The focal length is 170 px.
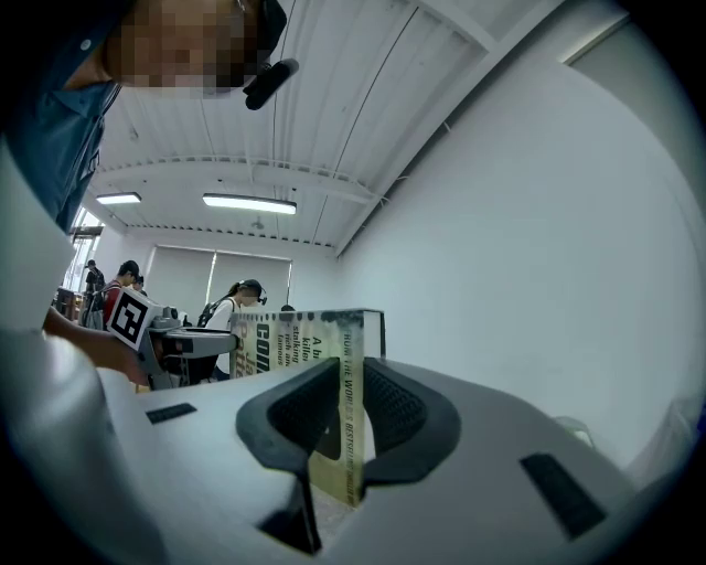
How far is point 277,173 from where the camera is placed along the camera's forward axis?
59.27 inches

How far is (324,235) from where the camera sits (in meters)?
2.546

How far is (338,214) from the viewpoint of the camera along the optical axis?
2.109m

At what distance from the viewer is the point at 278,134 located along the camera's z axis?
1140mm

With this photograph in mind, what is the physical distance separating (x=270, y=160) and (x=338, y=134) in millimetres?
744

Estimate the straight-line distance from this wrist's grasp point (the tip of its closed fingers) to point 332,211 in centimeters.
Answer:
216.8

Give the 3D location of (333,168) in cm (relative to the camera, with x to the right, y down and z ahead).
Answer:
(-20.4, -110.6, 147.5)

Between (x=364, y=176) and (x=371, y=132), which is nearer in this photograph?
(x=371, y=132)

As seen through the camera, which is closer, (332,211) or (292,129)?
(292,129)

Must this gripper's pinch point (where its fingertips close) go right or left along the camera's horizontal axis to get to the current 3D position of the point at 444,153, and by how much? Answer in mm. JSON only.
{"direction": "right", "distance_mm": 849}

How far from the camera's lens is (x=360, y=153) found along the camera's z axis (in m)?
1.325

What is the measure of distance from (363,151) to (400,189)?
668 millimetres

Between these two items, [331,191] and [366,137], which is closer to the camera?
[366,137]

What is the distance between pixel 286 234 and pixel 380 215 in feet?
4.911

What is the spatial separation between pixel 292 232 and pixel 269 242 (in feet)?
1.978

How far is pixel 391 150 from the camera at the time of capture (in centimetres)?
127.3

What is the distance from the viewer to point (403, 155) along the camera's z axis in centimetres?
130.2

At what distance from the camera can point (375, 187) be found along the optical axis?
1.684 meters

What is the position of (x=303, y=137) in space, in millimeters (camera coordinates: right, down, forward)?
(-454, -1281, 1199)

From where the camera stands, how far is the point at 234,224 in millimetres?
2232

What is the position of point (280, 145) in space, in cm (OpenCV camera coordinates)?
(-69.7, -127.1, 124.8)

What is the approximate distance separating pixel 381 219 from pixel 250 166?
66.94 inches

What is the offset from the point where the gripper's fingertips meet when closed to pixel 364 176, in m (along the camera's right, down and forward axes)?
(0.116, -1.116, 1.448)

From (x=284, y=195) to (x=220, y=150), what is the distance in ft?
2.968
